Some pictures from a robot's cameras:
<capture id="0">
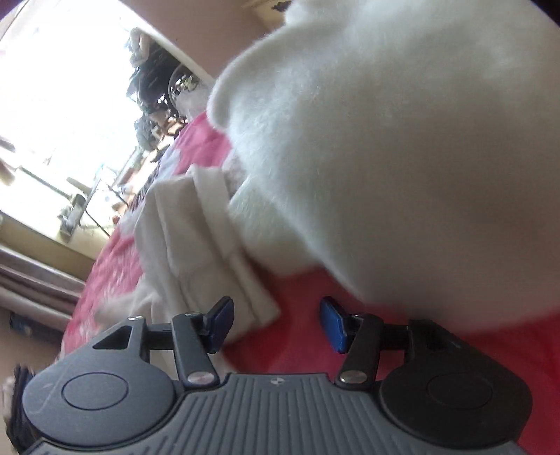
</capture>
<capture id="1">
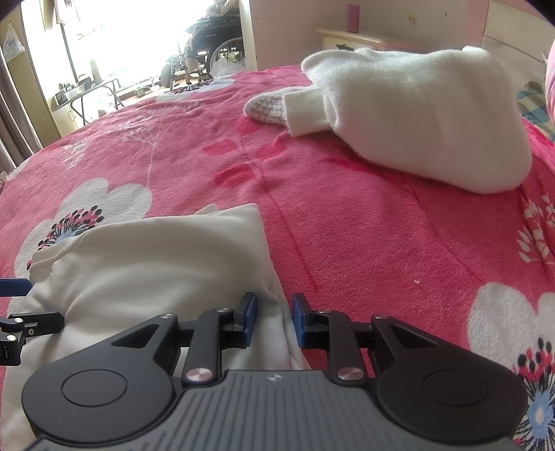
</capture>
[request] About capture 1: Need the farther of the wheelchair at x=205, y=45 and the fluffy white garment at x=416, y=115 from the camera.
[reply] That's the wheelchair.
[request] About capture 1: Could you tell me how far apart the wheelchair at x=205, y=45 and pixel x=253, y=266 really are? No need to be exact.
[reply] Roughly 210 centimeters in a straight line.
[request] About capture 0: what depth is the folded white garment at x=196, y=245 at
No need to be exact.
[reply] I'd say 20 centimeters.
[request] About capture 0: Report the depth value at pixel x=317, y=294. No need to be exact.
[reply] It's 15 centimeters away.
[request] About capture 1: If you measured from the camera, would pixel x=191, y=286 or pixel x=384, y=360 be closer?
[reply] Closer: pixel x=384, y=360
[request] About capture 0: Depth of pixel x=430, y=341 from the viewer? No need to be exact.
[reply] 7 centimeters, roughly.
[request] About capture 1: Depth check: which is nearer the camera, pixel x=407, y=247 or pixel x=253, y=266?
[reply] Should be pixel x=253, y=266.
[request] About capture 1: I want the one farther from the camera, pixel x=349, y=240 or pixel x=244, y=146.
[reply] Pixel x=244, y=146 is further.
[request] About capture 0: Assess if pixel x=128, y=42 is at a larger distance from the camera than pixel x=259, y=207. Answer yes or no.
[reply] yes
